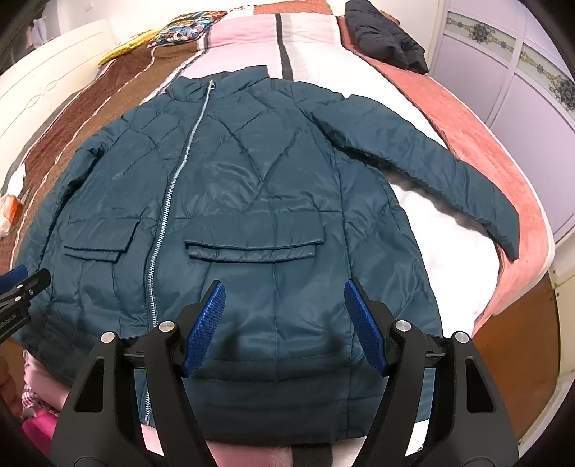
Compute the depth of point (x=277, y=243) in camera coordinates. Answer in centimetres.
20.1 cm
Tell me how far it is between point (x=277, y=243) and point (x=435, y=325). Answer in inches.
6.4 in
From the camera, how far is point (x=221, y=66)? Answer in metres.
0.533 m
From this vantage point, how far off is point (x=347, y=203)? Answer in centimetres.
23.1 cm
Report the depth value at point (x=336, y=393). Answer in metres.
0.124 m
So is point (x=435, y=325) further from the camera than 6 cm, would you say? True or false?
true
